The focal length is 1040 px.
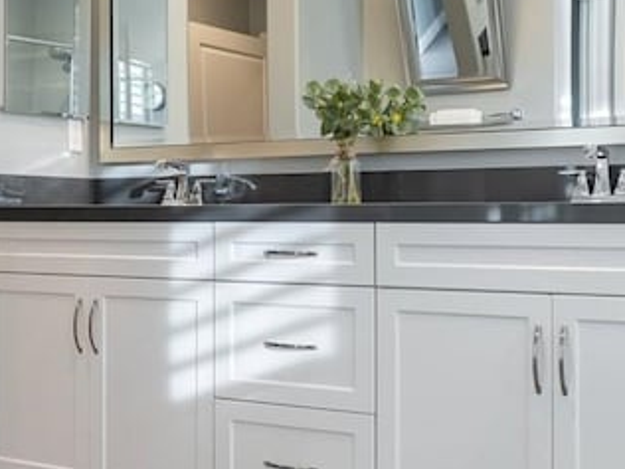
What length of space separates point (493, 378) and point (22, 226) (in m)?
1.41

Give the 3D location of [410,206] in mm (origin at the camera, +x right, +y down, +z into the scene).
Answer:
(220, -63, 2389)

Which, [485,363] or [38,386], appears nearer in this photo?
[485,363]

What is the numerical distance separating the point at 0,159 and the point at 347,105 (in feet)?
3.49

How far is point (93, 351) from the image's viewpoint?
2.81 meters

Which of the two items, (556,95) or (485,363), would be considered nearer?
(485,363)

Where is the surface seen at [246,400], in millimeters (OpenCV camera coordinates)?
(-166, 412, 2593)

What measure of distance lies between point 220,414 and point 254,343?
0.21 metres

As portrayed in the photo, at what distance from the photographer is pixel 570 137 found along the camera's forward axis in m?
2.73

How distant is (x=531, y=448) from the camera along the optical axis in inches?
89.5

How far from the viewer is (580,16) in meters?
2.72

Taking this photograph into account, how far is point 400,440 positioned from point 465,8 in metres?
1.19

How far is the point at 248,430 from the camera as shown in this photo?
8.52ft

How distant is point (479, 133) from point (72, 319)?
1.22 metres

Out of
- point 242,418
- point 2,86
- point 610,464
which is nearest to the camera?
point 610,464

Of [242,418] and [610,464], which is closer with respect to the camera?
[610,464]

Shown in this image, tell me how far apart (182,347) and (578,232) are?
3.40 feet

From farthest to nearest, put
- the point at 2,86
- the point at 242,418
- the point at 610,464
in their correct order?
the point at 2,86
the point at 242,418
the point at 610,464

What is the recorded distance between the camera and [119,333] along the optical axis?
2.77m

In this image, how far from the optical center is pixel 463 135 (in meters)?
2.87

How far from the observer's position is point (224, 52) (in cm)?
325

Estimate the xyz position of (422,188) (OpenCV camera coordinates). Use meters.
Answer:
(0.30, -0.13, 2.95)

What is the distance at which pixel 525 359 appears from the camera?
7.48 ft
